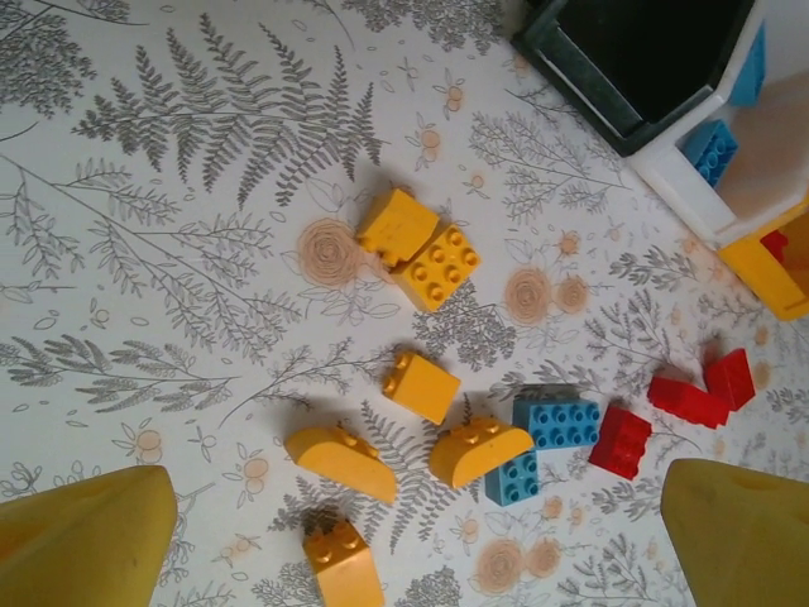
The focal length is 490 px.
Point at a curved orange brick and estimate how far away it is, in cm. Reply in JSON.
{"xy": [478, 452], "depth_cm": 30.2}
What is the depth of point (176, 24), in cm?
25.1
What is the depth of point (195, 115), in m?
0.26
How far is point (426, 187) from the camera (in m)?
0.32
